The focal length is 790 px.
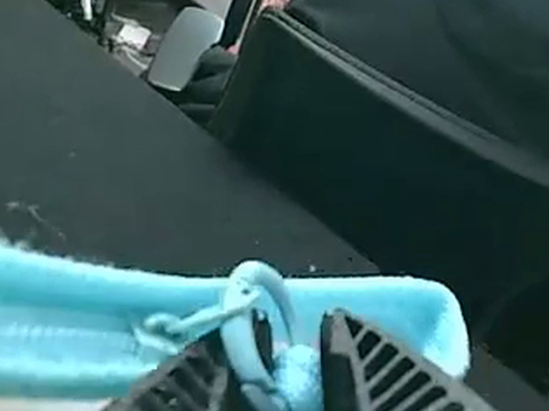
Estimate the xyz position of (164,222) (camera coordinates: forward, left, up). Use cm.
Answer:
(49.9, 6.8, -1.0)

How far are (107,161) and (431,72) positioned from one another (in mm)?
278

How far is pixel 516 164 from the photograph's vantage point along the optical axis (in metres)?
0.588

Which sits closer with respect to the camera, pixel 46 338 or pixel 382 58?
pixel 46 338

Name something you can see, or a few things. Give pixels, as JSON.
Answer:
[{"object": "dark chair", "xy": [494, 222]}]

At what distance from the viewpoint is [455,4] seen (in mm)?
638

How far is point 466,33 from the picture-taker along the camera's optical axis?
63.5cm

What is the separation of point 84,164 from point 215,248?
105mm

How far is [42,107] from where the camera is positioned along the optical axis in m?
0.563

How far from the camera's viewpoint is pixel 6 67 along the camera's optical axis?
0.591 m

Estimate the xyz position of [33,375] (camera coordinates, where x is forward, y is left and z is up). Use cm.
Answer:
(13.4, 3.9, -2.8)

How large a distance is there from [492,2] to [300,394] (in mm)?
558

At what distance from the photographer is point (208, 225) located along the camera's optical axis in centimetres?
51.2

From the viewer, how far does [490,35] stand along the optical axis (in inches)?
24.61

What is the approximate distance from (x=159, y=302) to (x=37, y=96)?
1.537 feet

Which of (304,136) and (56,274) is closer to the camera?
(56,274)

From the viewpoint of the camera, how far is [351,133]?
25.02 inches
